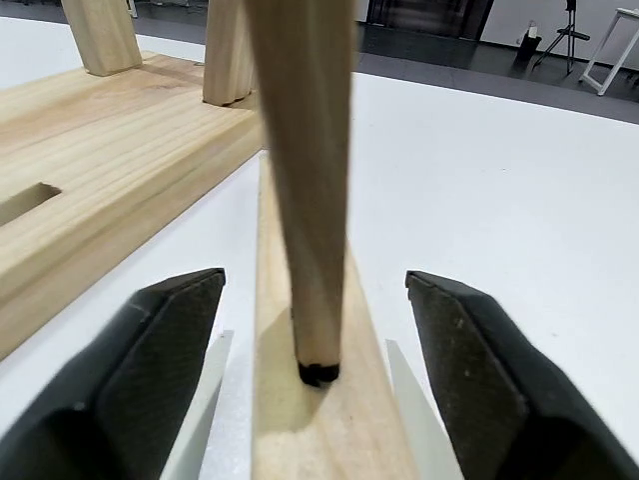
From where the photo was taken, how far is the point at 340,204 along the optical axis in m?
0.063

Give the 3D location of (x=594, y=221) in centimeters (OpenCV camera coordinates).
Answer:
(19.9, -2.6, 21.8)

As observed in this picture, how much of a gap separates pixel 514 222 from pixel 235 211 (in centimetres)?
18.7

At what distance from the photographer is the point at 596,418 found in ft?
0.193

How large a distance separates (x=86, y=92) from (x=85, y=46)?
57 mm

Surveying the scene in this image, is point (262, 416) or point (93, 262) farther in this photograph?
point (93, 262)

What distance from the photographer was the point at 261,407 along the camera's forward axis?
0.076 metres

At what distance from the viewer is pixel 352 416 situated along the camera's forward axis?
7.4cm

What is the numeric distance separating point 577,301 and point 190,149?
239mm

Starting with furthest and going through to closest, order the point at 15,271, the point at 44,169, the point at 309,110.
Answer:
the point at 44,169, the point at 15,271, the point at 309,110

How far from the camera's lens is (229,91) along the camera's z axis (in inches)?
9.32

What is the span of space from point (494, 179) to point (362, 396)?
23.2 centimetres

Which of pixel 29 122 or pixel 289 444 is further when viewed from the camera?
pixel 29 122

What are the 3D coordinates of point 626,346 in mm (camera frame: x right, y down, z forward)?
(153, 44, 148)

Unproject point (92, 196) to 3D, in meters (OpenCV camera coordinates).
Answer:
(-0.106, -0.029, 0.144)

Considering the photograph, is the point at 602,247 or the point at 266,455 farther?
the point at 602,247

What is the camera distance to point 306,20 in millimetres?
50

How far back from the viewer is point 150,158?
173 millimetres

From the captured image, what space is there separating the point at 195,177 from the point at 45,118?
0.378ft

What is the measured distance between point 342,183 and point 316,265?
0.059 feet

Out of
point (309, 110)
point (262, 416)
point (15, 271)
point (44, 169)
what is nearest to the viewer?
point (309, 110)

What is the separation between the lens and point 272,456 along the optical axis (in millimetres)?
69

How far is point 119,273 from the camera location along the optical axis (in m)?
0.150
